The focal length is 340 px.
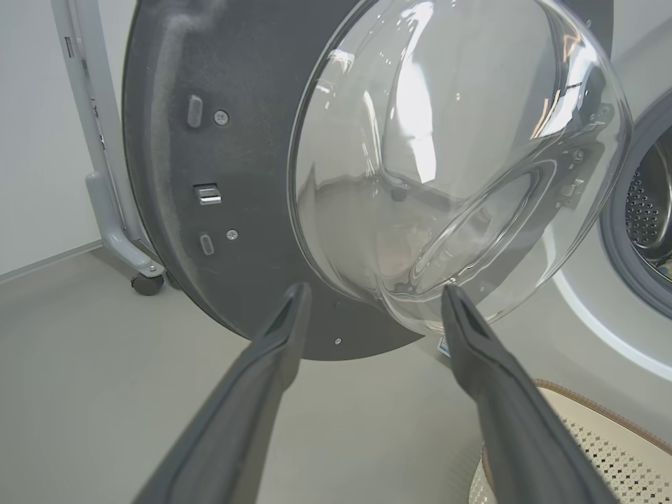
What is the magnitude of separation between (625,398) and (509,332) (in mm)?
186

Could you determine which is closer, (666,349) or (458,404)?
(666,349)

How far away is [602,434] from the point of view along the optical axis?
1.551 ft

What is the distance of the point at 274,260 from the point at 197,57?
12.5 centimetres

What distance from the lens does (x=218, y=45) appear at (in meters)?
0.163

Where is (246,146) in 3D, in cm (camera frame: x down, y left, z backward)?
(-5.7, 4.8, -19.2)

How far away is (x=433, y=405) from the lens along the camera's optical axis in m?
0.640

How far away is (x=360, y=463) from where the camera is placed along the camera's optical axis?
555 mm

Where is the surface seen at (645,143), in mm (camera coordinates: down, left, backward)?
(-126, -356, -349)

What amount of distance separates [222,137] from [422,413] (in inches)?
23.98

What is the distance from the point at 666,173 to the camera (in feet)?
1.806

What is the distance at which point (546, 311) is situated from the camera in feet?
1.638

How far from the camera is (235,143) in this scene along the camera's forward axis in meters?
0.188

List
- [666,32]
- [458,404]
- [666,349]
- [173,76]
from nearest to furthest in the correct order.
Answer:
1. [173,76]
2. [666,32]
3. [666,349]
4. [458,404]

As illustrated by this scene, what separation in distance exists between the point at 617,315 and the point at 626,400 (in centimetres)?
13.5

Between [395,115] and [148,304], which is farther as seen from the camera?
[148,304]

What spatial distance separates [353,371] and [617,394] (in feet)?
1.478

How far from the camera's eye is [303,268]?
25.3 cm

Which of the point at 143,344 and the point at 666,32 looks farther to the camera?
the point at 143,344

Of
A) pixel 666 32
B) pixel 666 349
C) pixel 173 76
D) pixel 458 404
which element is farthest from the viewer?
pixel 458 404

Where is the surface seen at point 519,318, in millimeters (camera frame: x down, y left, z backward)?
(110, -301, -538)

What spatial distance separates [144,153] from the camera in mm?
173

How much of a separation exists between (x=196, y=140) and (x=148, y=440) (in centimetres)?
58.6
